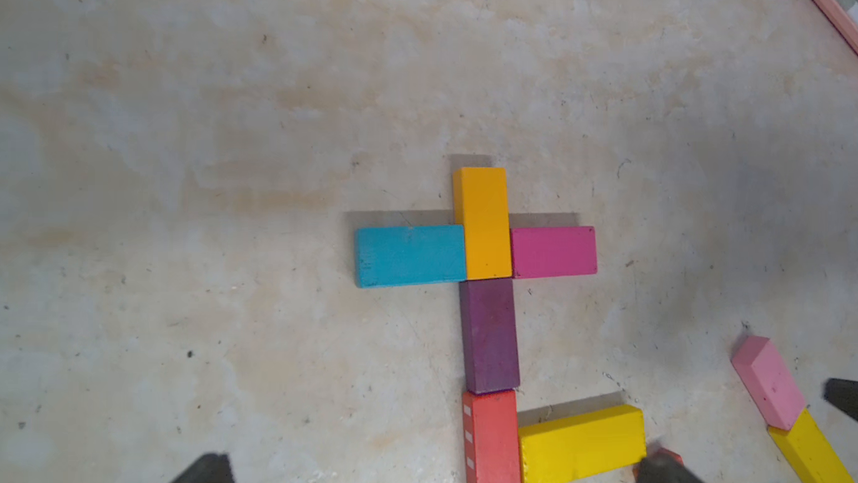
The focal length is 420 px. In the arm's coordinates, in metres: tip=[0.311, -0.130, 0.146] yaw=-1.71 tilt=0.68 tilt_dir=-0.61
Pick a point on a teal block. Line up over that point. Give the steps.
Teal block: at (397, 254)
Spot straight below the gripper: (331, 360)
Offset right in the picture ≈ 0.031 m
Offset up in the picture ≈ 0.051 m
Picture right, in the arm's axes = (cos(yaw), sin(yaw)) = (cos(-1.71), sin(-1.71)) = (-0.139, -0.990)
Picture up, in the arm's axes = (-sin(yaw), cos(yaw)) = (0.990, -0.139)
Move = offset right * picture right + offset up * picture up = 0.031 * (-0.139, -0.990) + 0.051 * (0.990, -0.139) = (0.046, -0.038) m
New position = tip + move = (0.311, -0.130) + (0.046, -0.038) = (0.357, -0.168) m
Length of the move = sqrt(0.046^2 + (-0.038)^2) = 0.060 m
Already lined up (within 0.02 m)? 0.060 >= 0.02, so no
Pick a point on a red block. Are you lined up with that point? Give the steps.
Red block: at (489, 411)
Spot straight below the gripper: (331, 360)
Offset right in the picture ≈ 0.085 m
Offset up in the picture ≈ -0.028 m
Picture right, in the arm's axes = (cos(yaw), sin(yaw)) = (cos(-1.71), sin(-1.71)) = (-0.139, -0.990)
Picture up, in the arm's axes = (-sin(yaw), cos(yaw)) = (0.990, -0.139)
Move = offset right * picture right + offset up * picture up = 0.085 * (-0.139, -0.990) + (-0.028) * (0.990, -0.139) = (-0.040, -0.080) m
New position = tip + move = (0.311, -0.130) + (-0.040, -0.080) = (0.271, -0.210) m
Length of the move = sqrt((-0.040)^2 + (-0.080)^2) = 0.089 m
Lined up (within 0.02 m)? 0.089 >= 0.02, so no
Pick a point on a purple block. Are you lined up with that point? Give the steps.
Purple block: at (485, 296)
Spot straight below the gripper: (331, 360)
Offset right in the picture ≈ 0.083 m
Offset up in the picture ≈ 0.030 m
Picture right, in the arm's axes = (cos(yaw), sin(yaw)) = (cos(-1.71), sin(-1.71)) = (-0.139, -0.990)
Picture up, in the arm's axes = (-sin(yaw), cos(yaw)) = (0.990, -0.139)
Move = offset right * picture right + offset up * picture up = 0.083 * (-0.139, -0.990) + 0.030 * (0.990, -0.139) = (0.018, -0.086) m
New position = tip + move = (0.311, -0.130) + (0.018, -0.086) = (0.329, -0.216) m
Length of the move = sqrt(0.018^2 + (-0.086)^2) = 0.088 m
Lined up (within 0.02 m)? 0.088 >= 0.02, so no
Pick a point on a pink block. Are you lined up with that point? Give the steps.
Pink block: at (760, 364)
Spot straight below the gripper: (331, 360)
Offset right in the picture ≈ 0.301 m
Offset up in the picture ≈ -0.017 m
Picture right, in the arm's axes = (cos(yaw), sin(yaw)) = (cos(-1.71), sin(-1.71)) = (-0.139, -0.990)
Picture up, in the arm's axes = (-sin(yaw), cos(yaw)) = (0.990, -0.139)
Move = offset right * picture right + offset up * picture up = 0.301 * (-0.139, -0.990) + (-0.017) * (0.990, -0.139) = (-0.059, -0.296) m
New position = tip + move = (0.311, -0.130) + (-0.059, -0.296) = (0.252, -0.426) m
Length of the move = sqrt((-0.059)^2 + (-0.296)^2) = 0.302 m
Lined up (within 0.02 m)? 0.302 >= 0.02, so no
